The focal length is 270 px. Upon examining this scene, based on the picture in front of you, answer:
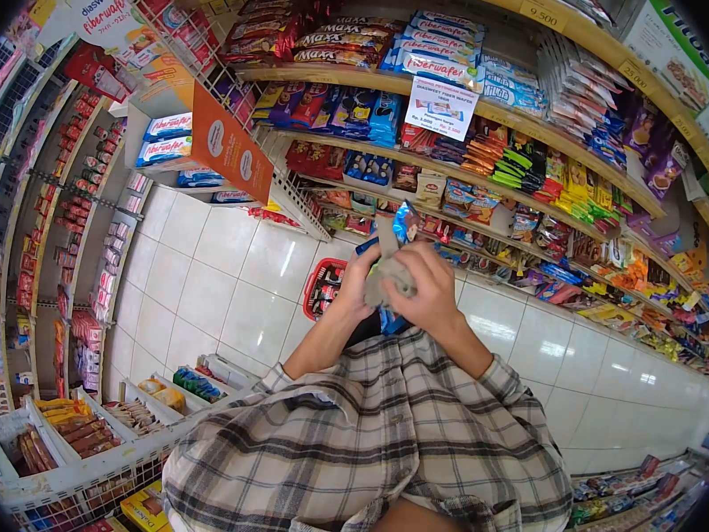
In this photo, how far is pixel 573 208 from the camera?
1.436 feet

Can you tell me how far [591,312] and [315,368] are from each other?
1286 millimetres

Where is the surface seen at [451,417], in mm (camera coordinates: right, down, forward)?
(102, 159, 241)

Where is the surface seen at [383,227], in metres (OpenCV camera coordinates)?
(0.036, -0.048, 0.337)

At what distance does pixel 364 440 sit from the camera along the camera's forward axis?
0.731ft

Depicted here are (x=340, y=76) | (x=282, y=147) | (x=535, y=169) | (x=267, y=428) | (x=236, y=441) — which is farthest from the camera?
(x=282, y=147)

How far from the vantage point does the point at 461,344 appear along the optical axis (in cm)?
33.7

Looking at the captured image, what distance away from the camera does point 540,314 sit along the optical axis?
45.86 inches

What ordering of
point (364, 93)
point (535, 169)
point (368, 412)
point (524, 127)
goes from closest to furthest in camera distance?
point (368, 412)
point (524, 127)
point (535, 169)
point (364, 93)

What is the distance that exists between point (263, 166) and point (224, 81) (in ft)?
0.682

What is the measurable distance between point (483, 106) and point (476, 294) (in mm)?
1058

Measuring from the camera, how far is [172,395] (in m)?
0.749

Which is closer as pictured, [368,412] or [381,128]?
[368,412]

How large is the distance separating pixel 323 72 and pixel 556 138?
0.380m

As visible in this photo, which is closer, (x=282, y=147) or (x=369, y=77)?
(x=369, y=77)

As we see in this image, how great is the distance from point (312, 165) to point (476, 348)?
62.8 cm

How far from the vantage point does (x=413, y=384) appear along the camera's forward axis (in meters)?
0.307

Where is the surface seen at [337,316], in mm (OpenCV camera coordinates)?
(-23, 68, 363)

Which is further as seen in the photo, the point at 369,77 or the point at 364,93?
the point at 364,93

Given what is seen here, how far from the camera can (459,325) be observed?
0.343 metres

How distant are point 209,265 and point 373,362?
1311mm

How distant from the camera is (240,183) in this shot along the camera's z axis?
1.417 feet

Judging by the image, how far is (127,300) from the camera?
4.304 feet
